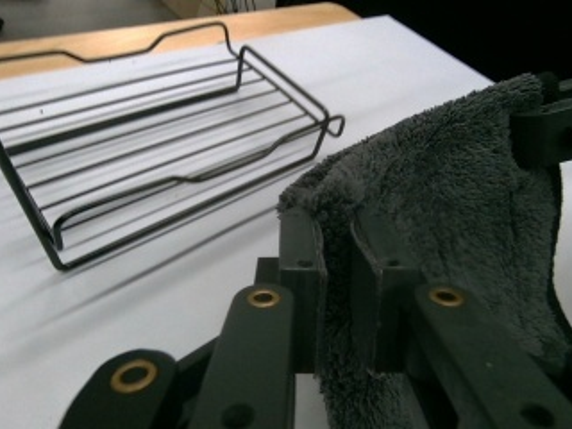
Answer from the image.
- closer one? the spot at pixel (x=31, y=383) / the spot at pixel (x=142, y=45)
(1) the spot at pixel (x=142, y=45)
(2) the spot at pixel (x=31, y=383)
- 2
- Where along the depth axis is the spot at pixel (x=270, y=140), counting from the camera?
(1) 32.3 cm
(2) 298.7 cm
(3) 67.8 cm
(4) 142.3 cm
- 1
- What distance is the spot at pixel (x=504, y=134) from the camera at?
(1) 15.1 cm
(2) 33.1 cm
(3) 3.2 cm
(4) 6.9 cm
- 1
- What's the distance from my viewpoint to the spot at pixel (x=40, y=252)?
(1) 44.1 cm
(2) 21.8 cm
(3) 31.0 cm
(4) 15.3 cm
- 2
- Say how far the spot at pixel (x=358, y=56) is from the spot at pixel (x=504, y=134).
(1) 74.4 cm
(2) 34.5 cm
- 2
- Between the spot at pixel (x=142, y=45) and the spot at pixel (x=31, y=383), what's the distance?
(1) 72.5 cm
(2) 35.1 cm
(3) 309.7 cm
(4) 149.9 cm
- 2
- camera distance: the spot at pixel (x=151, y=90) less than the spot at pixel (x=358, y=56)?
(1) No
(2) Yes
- 2
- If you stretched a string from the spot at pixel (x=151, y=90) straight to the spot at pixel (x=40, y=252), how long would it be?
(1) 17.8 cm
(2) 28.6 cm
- 1
